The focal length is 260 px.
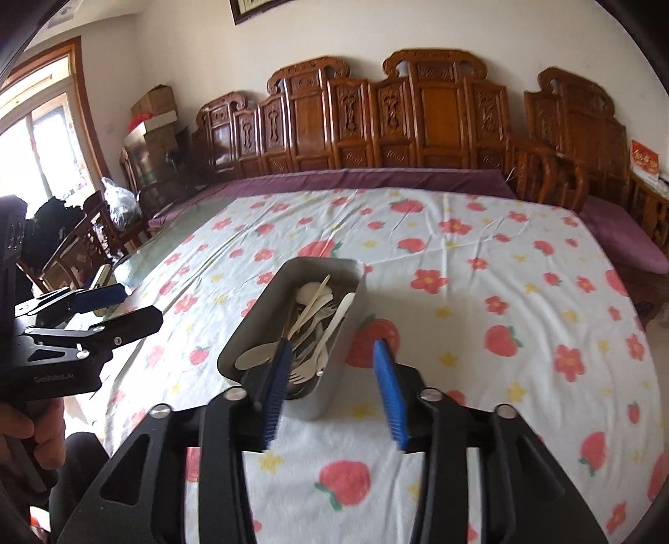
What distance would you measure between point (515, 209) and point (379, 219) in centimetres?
34.6

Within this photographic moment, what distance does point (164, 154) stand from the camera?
1.47m

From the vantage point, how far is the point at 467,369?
0.25m

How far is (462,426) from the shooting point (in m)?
0.06

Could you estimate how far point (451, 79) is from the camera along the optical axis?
83.8cm

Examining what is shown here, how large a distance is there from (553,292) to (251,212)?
74.9 centimetres

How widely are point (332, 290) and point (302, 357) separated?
12.1 cm

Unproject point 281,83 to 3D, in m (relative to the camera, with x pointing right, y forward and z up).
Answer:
(-0.303, 1.148, 1.159)

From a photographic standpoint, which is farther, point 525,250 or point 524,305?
point 525,250

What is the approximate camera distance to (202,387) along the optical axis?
11.24 inches

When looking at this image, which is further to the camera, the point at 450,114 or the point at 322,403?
the point at 450,114

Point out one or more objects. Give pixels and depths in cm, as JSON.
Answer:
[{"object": "tray", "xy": [251, 327], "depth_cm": 30.6}]

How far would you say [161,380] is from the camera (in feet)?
0.98

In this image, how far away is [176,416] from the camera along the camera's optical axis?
0.06 m

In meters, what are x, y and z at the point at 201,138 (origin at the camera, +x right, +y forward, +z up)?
(-0.994, 1.542, 1.089)

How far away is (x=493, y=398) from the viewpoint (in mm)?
212

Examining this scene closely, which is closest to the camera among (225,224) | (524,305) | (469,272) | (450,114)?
(524,305)

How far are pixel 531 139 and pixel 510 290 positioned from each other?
1082 mm
